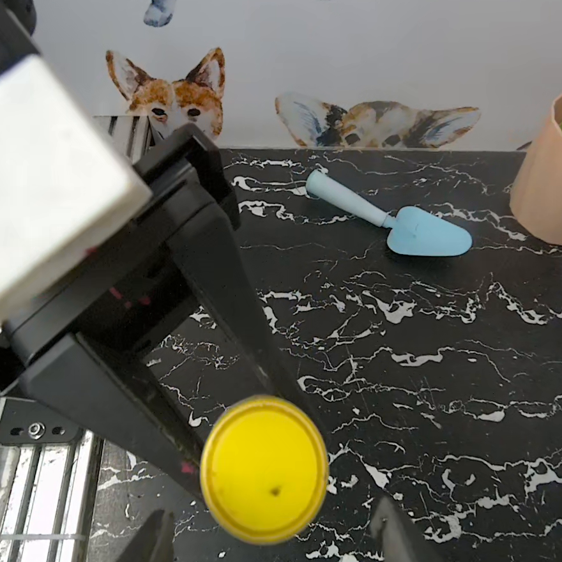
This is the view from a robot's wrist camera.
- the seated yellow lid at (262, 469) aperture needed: 3.4 centimeters.
